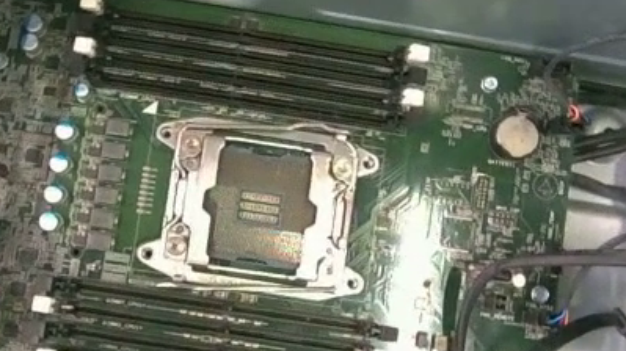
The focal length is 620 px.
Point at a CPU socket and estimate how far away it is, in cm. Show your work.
Location: (259, 196)
Edge pixels: (250, 290), (266, 125)
Size in the image = √((266 - 250)² + (290 - 125)²) = 166 px
True size ≈ 7.6 cm
Distance from the camera = focal length × true size / size in the image = 620 × 7.6 / 166 = 28.4 cm
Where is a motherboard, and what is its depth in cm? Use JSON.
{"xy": [190, 220], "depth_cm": 27.7}
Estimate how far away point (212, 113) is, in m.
0.288
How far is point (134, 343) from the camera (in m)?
0.276
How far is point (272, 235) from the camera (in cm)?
28.2
